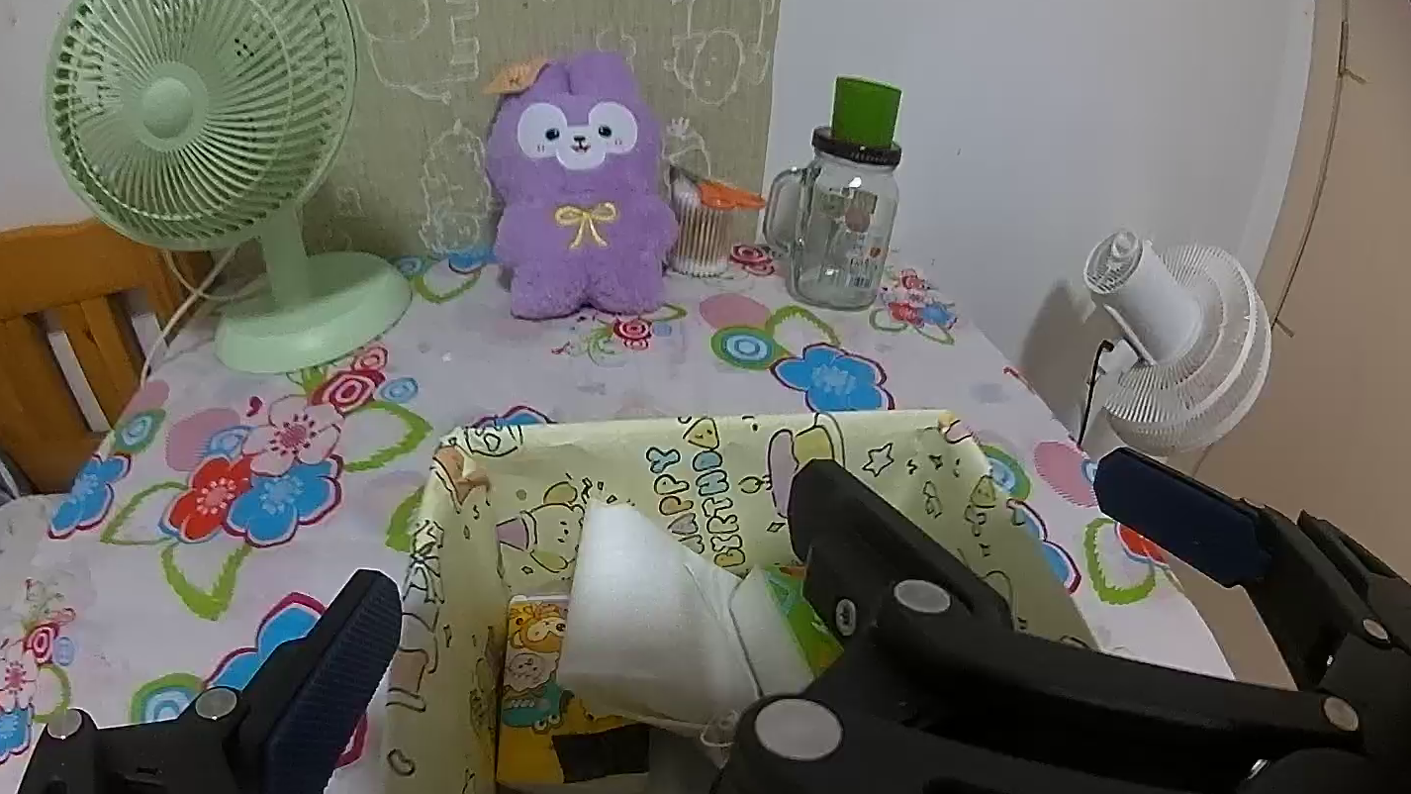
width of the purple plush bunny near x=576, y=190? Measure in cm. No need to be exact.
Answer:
Close to 13cm.
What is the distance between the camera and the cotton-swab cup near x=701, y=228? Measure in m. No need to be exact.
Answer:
0.49m.
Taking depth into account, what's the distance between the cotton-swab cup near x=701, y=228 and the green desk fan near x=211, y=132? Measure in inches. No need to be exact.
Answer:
The distance is about 15in.
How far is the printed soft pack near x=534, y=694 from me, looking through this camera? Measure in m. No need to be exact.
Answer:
The camera is 0.19m from the printed soft pack near x=534, y=694.
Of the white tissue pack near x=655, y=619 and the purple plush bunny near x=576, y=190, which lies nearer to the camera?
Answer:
I'd say the white tissue pack.
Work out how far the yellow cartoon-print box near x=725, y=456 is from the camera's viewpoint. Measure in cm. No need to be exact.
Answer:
Depth: 21cm.
